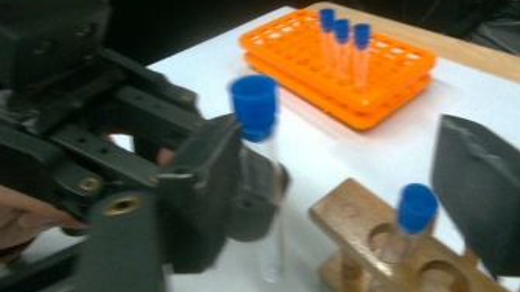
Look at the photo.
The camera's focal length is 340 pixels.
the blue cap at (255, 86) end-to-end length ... 2.2 centimeters
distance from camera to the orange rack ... 44.2 centimeters
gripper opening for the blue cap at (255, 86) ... 1.3 centimeters
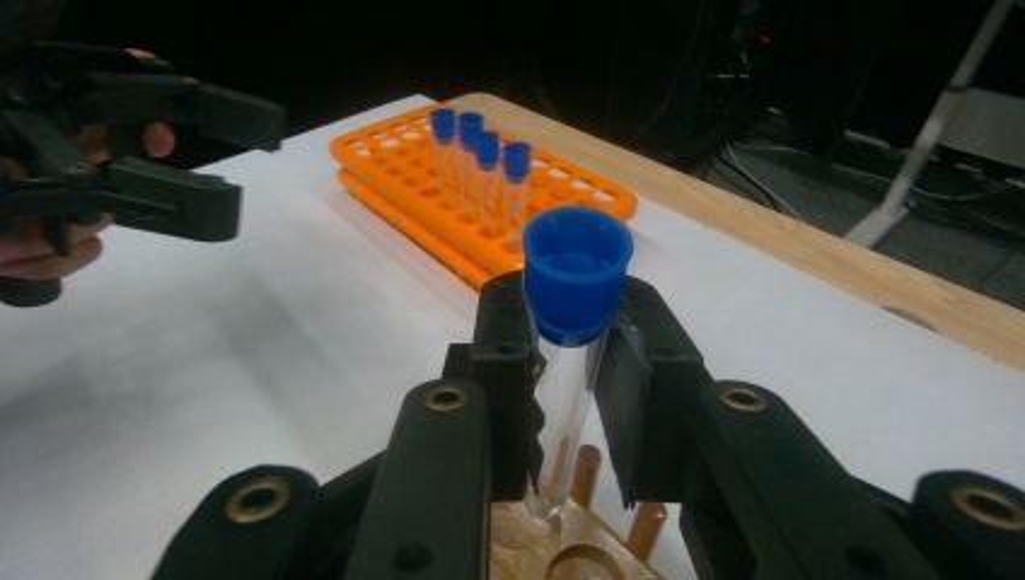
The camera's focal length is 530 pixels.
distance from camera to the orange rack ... 43.2 centimeters
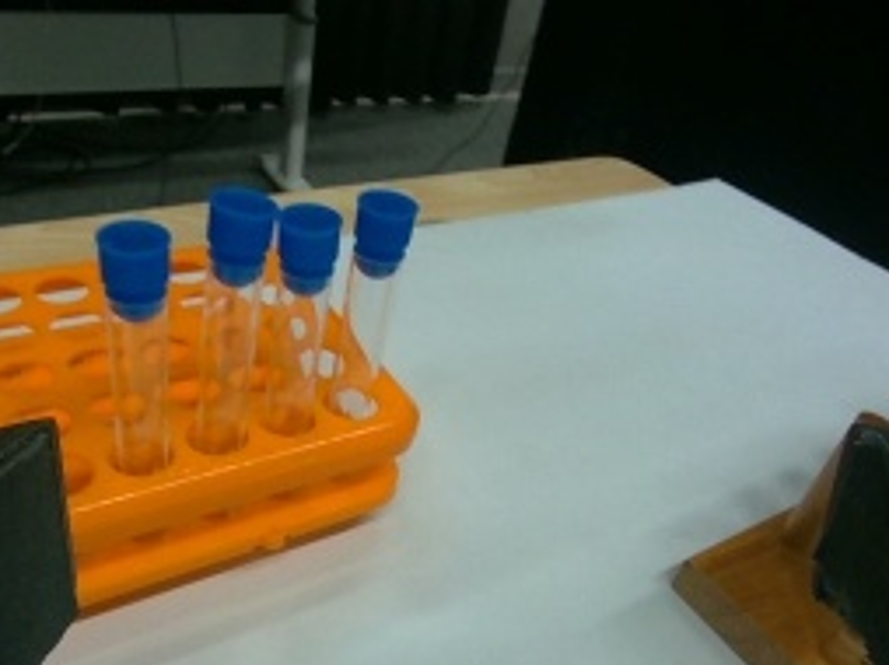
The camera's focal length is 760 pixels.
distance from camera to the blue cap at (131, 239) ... 17.1 centimeters
